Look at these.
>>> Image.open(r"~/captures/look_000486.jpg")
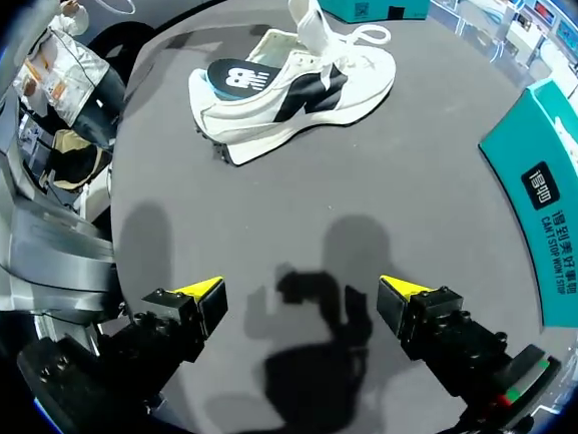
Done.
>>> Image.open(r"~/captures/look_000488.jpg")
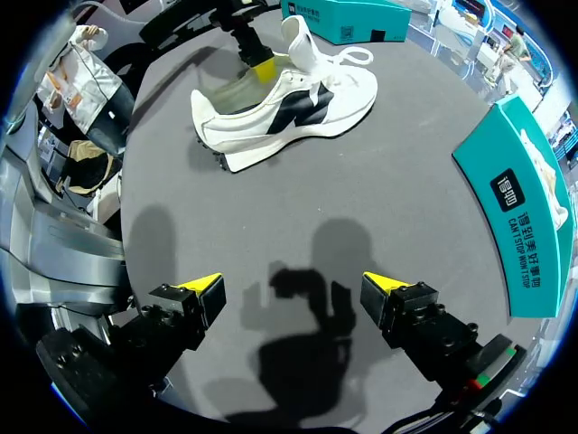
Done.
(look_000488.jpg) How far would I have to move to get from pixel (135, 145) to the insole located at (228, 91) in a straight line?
They're about 318mm apart.
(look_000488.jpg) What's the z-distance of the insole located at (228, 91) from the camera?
Around 212mm.
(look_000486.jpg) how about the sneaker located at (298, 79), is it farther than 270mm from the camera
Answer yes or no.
no
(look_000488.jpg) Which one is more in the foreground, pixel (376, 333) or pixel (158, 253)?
The nearer one is pixel (376, 333).
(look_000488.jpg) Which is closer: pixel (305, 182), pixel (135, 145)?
Pixel (305, 182) sits closer.
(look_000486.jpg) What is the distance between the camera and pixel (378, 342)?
Maybe 188mm.
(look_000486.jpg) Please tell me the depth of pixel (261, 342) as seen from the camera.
Its depth is about 209mm.
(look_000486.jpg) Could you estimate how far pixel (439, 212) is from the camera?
I'd say 210mm.
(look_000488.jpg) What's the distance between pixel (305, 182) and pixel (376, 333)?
About 217mm apart.
